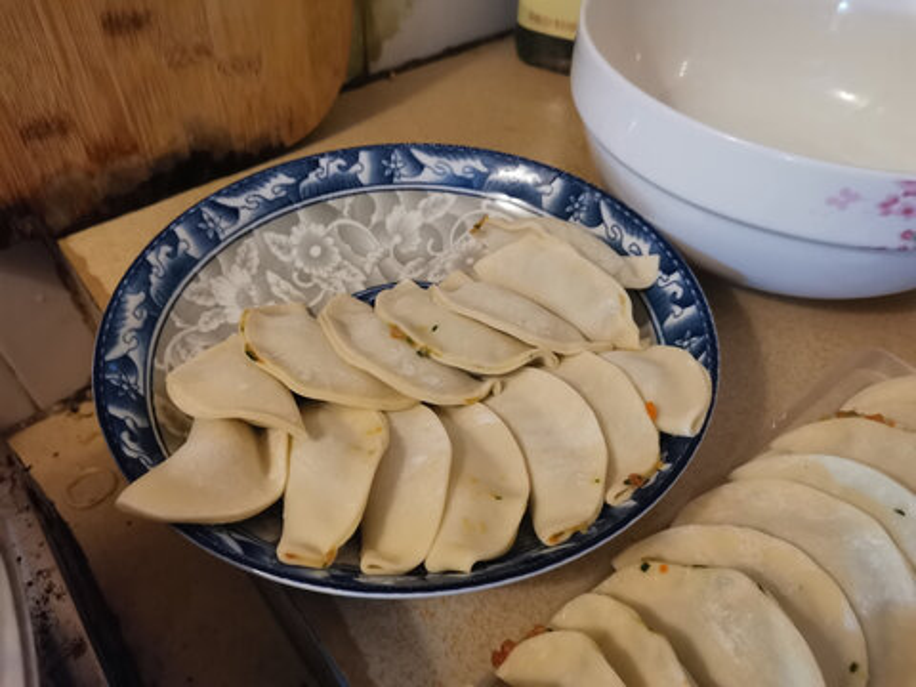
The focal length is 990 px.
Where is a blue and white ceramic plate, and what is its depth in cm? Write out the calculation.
Pixel: (357, 252)
Opposite edges: (100, 338), (695, 281)
Span in pixels = √((695 - 100)² + (338 - 281)²) = 598 px
Real span ≈ 25.3 cm
Depth = focal length · real span / span in pixels = 990 · 25.3 / 598 = 41.9 cm
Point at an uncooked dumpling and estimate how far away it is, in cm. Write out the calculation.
Pixel: (579, 241)
Opposite edges: (483, 222), (657, 271)
Span in pixels = √((657 - 483)² + (271 - 222)²) = 181 px
Real span ≈ 7.4 cm
Depth = focal length · real span / span in pixels = 990 · 7.4 / 181 = 40.5 cm
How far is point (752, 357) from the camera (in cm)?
42.1
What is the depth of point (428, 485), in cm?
33.3
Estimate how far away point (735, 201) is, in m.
0.371
